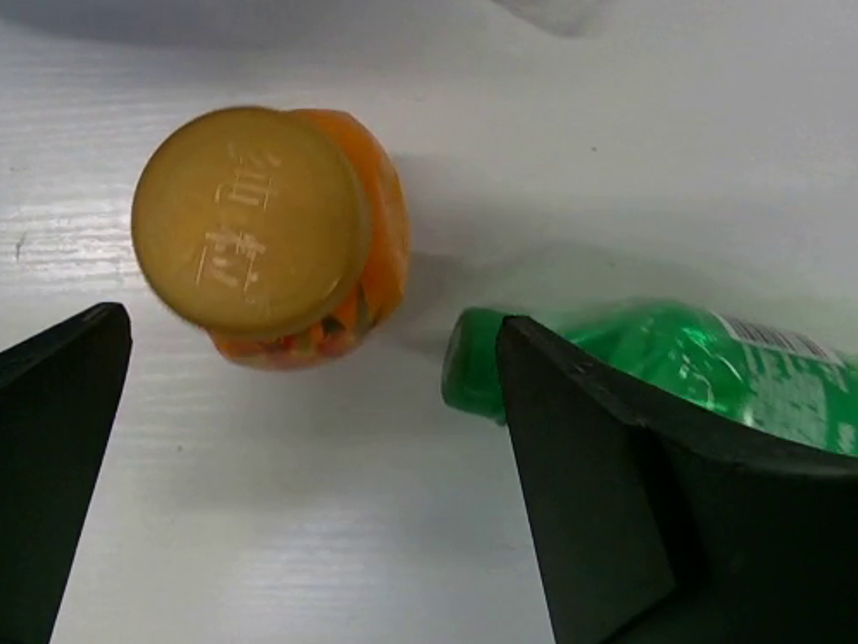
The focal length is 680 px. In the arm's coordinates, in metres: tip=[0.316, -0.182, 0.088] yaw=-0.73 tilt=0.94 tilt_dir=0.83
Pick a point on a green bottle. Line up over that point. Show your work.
Green bottle: pixel (763, 377)
Going straight down, the gripper lands at: (309, 329)
Gap right in the image ≈ 0.111 m
Gap up in the image ≈ -0.013 m
Image right, in the arm's axes = (cos(yaw), sin(yaw)) = (cos(-0.73), sin(-0.73)) = (0.745, -0.667)
Image up, in the arm's axes = (-sin(yaw), cos(yaw)) = (0.667, 0.745)
Move = gap right × image right + gap up × image up = 0.111 × (0.745, -0.667) + (-0.013) × (0.667, 0.745) = (0.074, -0.084) m
New position = tip + move = (0.316, -0.182) + (0.074, -0.084) = (0.390, -0.266) m
Length of the move = √(0.074² + (-0.084)²) = 0.112 m
Lined up before the move (within 0.02 m)? 0.112 ≥ 0.02, so no
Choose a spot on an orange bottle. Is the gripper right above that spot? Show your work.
Orange bottle: pixel (273, 225)
Going straight down, the gripper lands at: (309, 329)
Gap right in the image ≈ -0.004 m
Gap up in the image ≈ 0.018 m
Image right, in the arm's axes = (cos(yaw), sin(yaw)) = (cos(-0.73), sin(-0.73)) = (0.745, -0.667)
Image up, in the arm's axes = (-sin(yaw), cos(yaw)) = (0.667, 0.745)
Move = gap right × image right + gap up × image up = -0.004 × (0.745, -0.667) + 0.018 × (0.667, 0.745) = (0.009, 0.016) m
New position = tip + move = (0.316, -0.182) + (0.009, 0.016) = (0.325, -0.166) m
Length of the move = √(0.009² + 0.016²) = 0.018 m
Lined up (within 0.02 m)? 0.018 < 0.02, so yes
